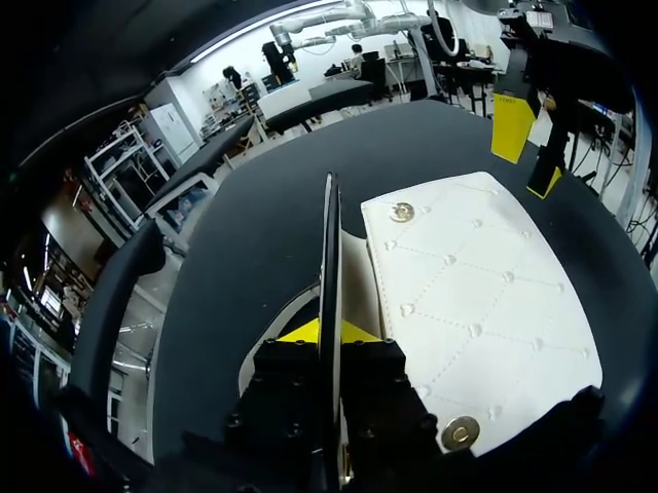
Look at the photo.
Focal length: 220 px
Estimate the distance from the camera to the spot at (344, 75).
a. 183.8 centimeters
b. 45.7 centimeters
c. 91.7 centimeters
d. 368.5 centimeters

d

Depth difference? the spot at (260, 72) vs. the spot at (313, 207).
a. 335.9 centimeters
b. 496.1 centimeters
c. 227.4 centimeters

a

Next: the spot at (192, 317) or the spot at (192, 211), which is closer to the camera?
a. the spot at (192, 211)
b. the spot at (192, 317)

b

Give the 3D distance separating the spot at (192, 317) and the spot at (268, 319).
a. 8.5 centimeters
b. 35.5 centimeters
c. 22.0 centimeters
d. 13.6 centimeters

d

What's the camera depth reading for the spot at (268, 319)?
a. 40.0 centimeters
b. 20.8 centimeters

b

depth from camera for the spot at (361, 150)
a. 38.7 centimeters
b. 59.5 centimeters

a

Could you tell me how far apart the spot at (344, 75) and the spot at (192, 211) really are?
a. 156.7 centimeters
b. 410.9 centimeters
c. 253.8 centimeters

b

